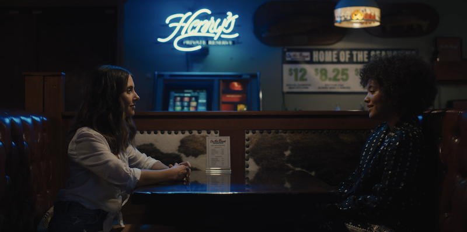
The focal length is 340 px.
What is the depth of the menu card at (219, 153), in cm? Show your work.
Endpoints: (218, 136), (218, 174)
Physical size ≈ 25.6 cm
Size in pixels = 174 − 136 = 38 px
Depth = focal length × physical size ÷ size in pixels = 340 × 25.6 ÷ 38 = 229.1 cm
